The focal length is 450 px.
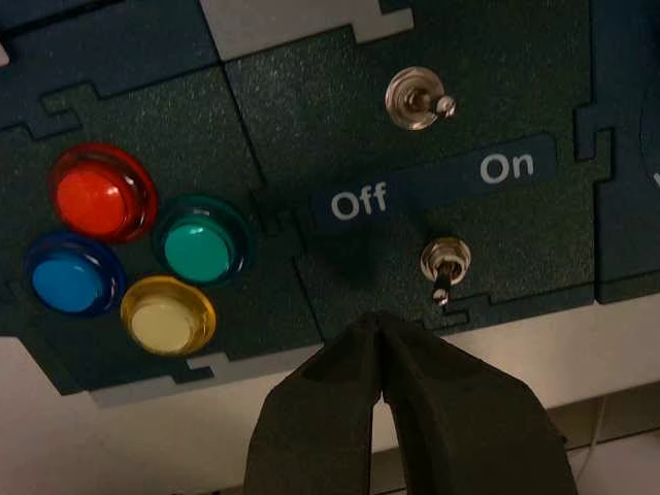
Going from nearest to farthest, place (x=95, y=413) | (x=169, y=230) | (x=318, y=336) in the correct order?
(x=169, y=230), (x=318, y=336), (x=95, y=413)

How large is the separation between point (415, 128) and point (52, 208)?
117mm

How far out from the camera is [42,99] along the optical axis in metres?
0.13

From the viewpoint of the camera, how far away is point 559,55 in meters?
0.12

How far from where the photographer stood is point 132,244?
15.0 centimetres

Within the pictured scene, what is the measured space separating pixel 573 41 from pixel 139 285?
0.15 metres

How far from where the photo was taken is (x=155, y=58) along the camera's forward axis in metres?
0.12

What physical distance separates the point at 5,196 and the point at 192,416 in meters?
0.21

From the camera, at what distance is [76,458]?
33.5 centimetres

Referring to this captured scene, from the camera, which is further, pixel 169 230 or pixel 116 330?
pixel 116 330

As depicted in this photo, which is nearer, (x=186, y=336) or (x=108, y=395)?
(x=186, y=336)

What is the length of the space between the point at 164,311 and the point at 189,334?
12 millimetres

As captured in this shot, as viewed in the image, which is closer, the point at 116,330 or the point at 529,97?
the point at 529,97

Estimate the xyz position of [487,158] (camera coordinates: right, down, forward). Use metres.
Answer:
(0.048, -0.027, 0.133)

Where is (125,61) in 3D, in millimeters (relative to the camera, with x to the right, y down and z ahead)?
(-56, -51, 124)

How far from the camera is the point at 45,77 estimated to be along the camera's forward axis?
127 mm

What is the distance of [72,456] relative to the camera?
33.3cm

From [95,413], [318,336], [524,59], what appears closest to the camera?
[524,59]

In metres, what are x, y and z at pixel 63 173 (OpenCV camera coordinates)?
(-0.078, -0.022, 0.134)

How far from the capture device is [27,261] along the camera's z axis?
15.2 cm

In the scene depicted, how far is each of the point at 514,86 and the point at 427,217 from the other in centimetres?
4.6

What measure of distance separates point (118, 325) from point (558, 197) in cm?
15.9

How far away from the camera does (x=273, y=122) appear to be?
5.14 inches
